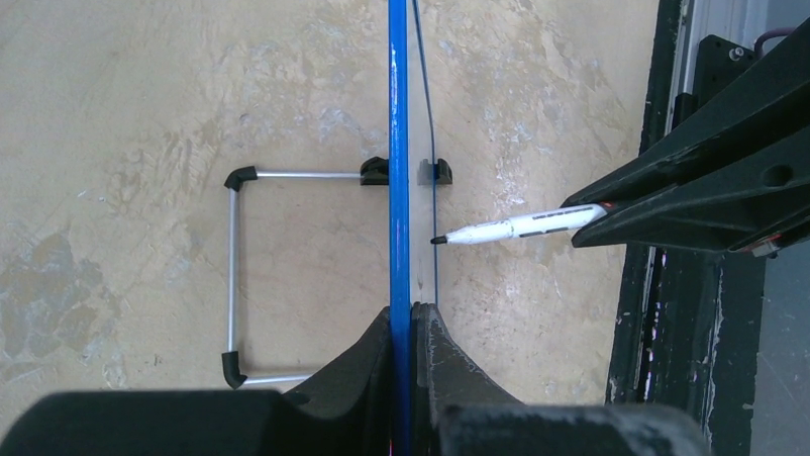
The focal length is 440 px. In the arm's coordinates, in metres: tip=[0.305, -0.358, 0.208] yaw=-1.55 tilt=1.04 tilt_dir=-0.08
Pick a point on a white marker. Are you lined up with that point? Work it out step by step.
White marker: pixel (563, 219)
Spot straight below the gripper: (377, 318)
Gap right in the image ≈ 0.070 m
Gap up in the image ≈ 0.042 m
Image right, in the arm's axes = (cos(yaw), sin(yaw)) = (cos(-1.55), sin(-1.55)) = (0.021, -1.000)
Image up, in the arm's axes = (-sin(yaw), cos(yaw)) = (1.000, 0.021)
Move = gap right * image right + gap up * image up = 0.070 * (0.021, -1.000) + 0.042 * (1.000, 0.021) = (0.043, -0.069) m
Goal = tip + move = (0.305, -0.358) + (0.043, -0.069) = (0.348, -0.427) m
Distance to move = sqrt(0.043^2 + (-0.069)^2) = 0.081 m
Lined up (within 0.02 m)? 0.081 >= 0.02, so no
